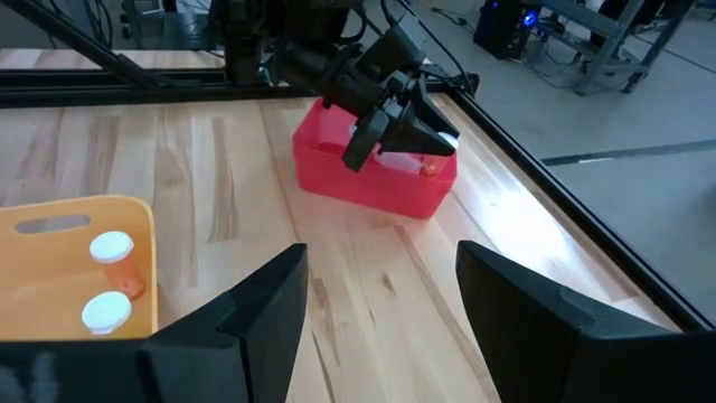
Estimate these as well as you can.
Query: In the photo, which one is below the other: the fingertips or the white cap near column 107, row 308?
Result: In the photo, the white cap near column 107, row 308 is below the fingertips.
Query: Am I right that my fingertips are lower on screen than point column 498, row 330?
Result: Nope.
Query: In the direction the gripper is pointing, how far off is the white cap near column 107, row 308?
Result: Only counting the approach direction, the white cap near column 107, row 308 is forward of the fingertip plane by 9.9 cm.
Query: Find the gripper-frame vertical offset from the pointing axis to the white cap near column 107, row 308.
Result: The gripper's vertical error to the white cap near column 107, row 308, expressed in its own frame, is 9.4 cm down.
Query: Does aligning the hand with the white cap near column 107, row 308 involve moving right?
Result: Nope
